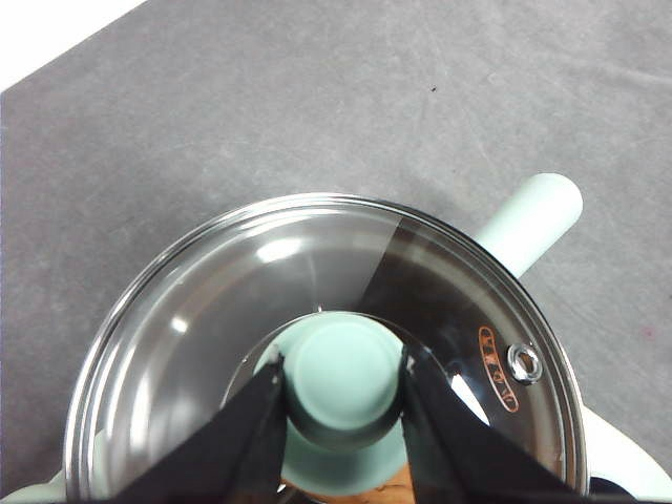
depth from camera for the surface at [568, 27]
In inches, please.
Close to 18.7 inches.
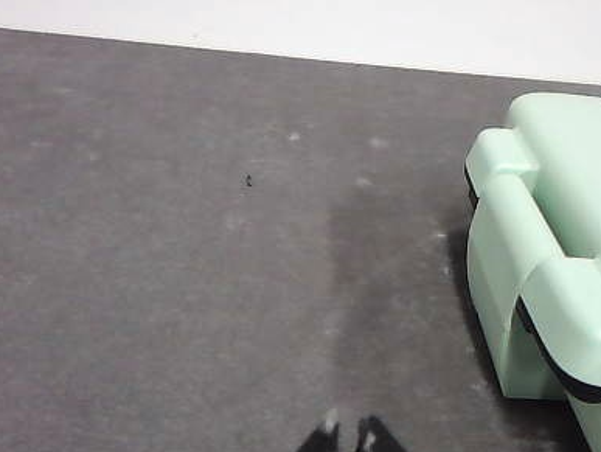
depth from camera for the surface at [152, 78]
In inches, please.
Close to 24.2 inches.
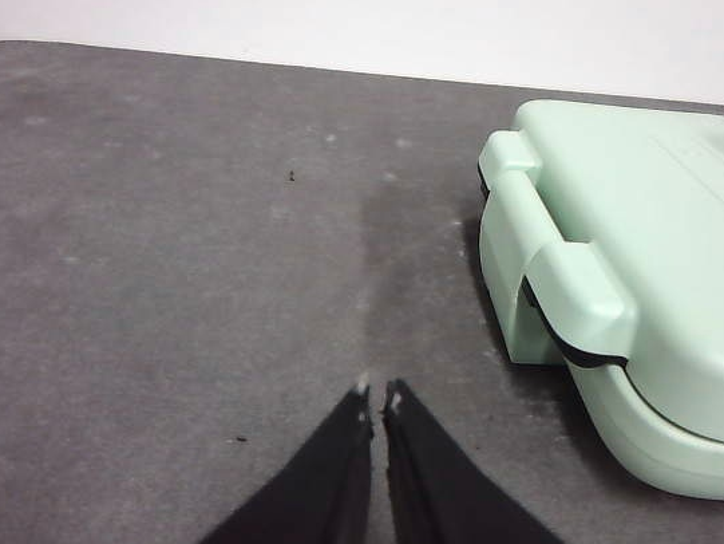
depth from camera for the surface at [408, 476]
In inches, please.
Close to 3.6 inches.
